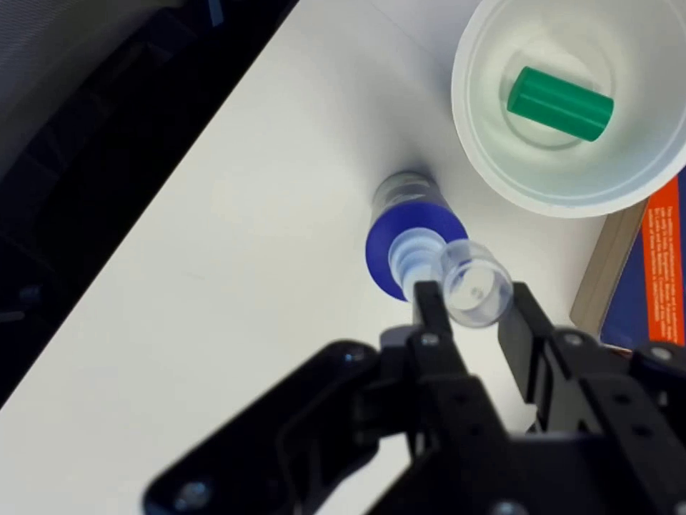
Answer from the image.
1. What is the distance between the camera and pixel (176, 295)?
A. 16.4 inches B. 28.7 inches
A
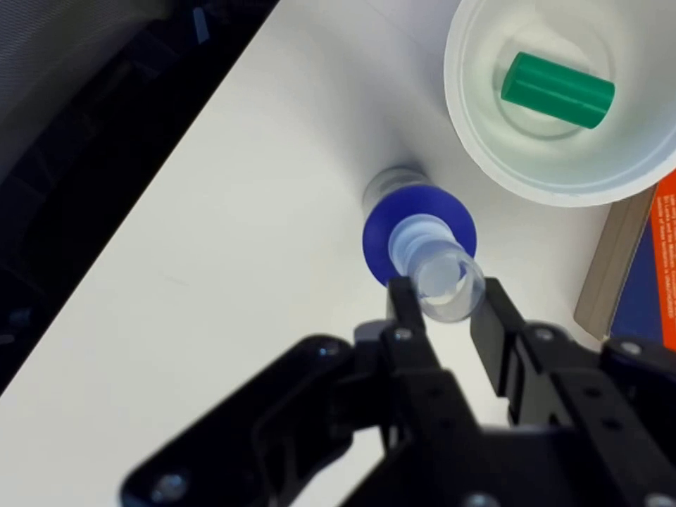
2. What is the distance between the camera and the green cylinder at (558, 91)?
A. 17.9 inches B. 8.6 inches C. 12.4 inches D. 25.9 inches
C
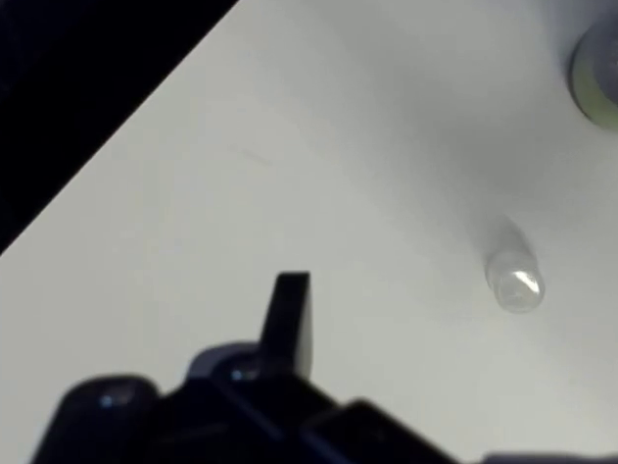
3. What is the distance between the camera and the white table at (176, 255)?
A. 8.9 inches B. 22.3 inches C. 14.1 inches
C
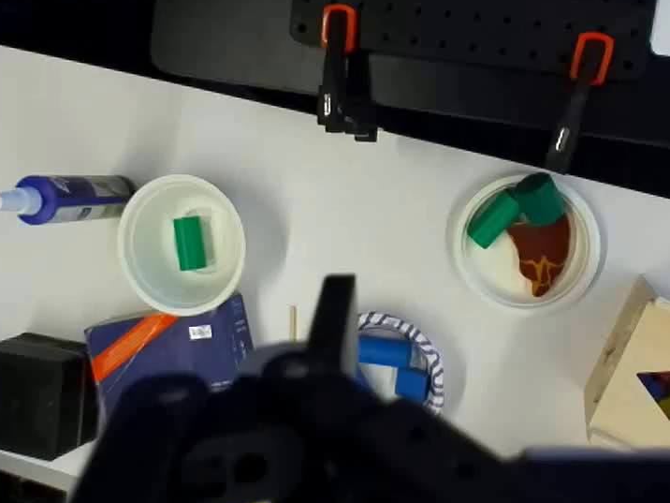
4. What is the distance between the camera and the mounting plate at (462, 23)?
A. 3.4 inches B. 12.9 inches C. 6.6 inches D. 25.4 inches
D
